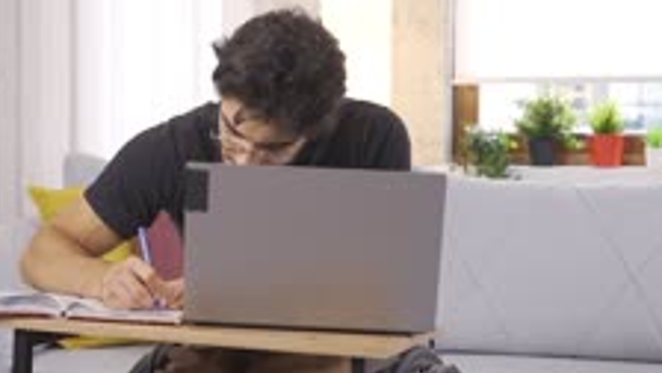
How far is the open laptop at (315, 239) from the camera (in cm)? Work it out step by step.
Endpoints: (184, 242), (442, 253)
True size ≈ 35.2 cm
Apparent size = √((442 - 184)² + (253 - 242)²) = 258 px
Focal length ≈ 1530 px
Depth = focal length · true size / apparent size = 1530 · 35.2 / 258 = 208.7 cm
